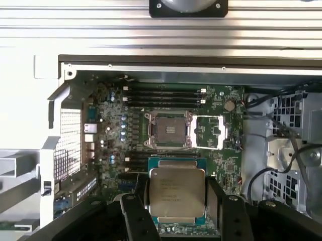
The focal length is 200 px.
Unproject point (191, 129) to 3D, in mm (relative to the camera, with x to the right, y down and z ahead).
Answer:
(57, 12, 386)

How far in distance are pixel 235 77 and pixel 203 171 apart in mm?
212

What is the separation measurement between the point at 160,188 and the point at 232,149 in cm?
28.0

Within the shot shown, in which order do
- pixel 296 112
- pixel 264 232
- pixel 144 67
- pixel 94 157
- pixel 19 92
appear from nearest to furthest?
pixel 264 232, pixel 144 67, pixel 296 112, pixel 94 157, pixel 19 92

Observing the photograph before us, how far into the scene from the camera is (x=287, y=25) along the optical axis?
399 mm

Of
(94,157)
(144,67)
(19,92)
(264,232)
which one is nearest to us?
(264,232)

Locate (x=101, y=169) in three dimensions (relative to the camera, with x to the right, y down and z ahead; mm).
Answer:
(-121, 95, 399)

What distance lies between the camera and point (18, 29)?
1.363 feet

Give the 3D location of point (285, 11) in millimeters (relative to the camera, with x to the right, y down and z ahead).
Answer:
(251, -227, 399)

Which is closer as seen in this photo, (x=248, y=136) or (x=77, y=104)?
(x=77, y=104)

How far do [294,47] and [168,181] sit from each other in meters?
0.413

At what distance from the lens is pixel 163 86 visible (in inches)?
15.41

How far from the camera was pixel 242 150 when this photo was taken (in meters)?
0.407

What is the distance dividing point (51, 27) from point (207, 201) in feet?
1.492

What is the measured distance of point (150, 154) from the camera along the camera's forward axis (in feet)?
1.292

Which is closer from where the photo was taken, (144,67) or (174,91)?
(144,67)

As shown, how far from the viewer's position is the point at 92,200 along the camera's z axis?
107 millimetres

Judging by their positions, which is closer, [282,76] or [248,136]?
[282,76]

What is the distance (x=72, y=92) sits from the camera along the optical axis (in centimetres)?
27.4

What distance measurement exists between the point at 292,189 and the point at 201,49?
30.6 cm

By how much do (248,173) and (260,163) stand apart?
0.033 m

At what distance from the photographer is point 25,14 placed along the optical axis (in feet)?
1.359

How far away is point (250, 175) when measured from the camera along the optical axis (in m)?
0.410
